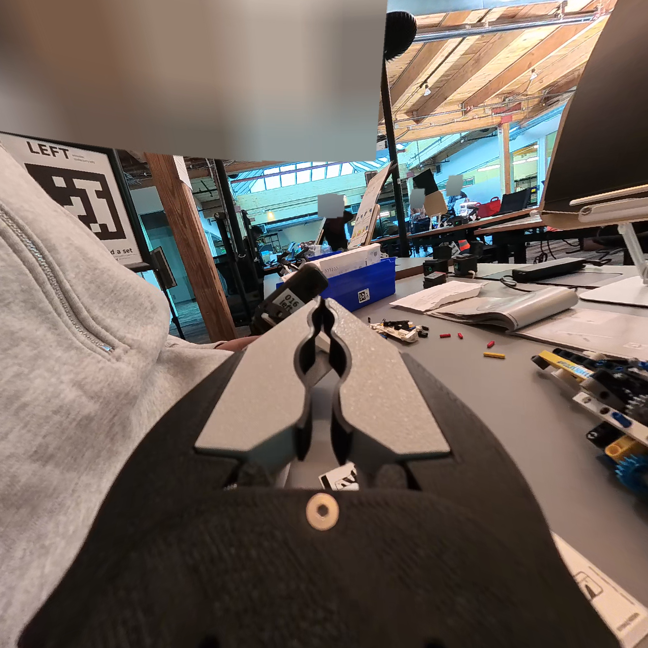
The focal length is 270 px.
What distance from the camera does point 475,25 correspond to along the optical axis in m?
3.316

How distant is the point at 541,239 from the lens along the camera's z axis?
6.132 feet

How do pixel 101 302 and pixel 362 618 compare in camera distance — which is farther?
pixel 101 302

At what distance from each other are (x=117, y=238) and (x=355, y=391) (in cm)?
83.8

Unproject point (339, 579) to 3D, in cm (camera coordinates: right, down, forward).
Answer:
(0.2, 4.0, 4.2)

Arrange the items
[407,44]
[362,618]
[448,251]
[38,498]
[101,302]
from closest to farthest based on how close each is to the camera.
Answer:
[362,618] < [38,498] < [101,302] < [448,251] < [407,44]

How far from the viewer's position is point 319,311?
125 millimetres

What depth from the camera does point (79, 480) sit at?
10.7cm

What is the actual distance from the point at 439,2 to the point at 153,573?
3.436 metres

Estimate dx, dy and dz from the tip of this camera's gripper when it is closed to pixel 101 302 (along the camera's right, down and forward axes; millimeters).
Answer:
(-132, 1, 9)

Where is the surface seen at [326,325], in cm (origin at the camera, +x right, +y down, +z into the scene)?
(0.1, 0.1, 12.4)

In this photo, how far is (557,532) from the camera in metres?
0.149

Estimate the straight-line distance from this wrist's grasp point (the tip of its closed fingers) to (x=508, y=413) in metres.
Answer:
0.207

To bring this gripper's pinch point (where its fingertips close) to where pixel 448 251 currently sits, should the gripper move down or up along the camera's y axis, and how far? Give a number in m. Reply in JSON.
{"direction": "up", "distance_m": 0.220}

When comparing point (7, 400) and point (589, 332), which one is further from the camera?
point (589, 332)

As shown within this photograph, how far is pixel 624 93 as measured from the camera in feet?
1.206

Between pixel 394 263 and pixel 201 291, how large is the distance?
64.38 inches

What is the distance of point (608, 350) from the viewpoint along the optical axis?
293 millimetres

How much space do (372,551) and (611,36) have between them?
0.716 m

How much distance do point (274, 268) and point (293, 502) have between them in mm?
3952

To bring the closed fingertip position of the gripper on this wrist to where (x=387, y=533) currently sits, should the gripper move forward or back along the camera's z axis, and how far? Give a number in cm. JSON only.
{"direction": "back", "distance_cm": 10.6}

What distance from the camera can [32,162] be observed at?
0.537m

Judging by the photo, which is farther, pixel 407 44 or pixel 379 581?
pixel 407 44

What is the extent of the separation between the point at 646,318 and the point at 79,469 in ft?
1.815

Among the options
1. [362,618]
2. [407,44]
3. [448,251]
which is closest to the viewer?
[362,618]

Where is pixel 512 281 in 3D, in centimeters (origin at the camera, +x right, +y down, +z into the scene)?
(42.4, -9.5, 61.1)

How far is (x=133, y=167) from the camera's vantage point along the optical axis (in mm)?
4898
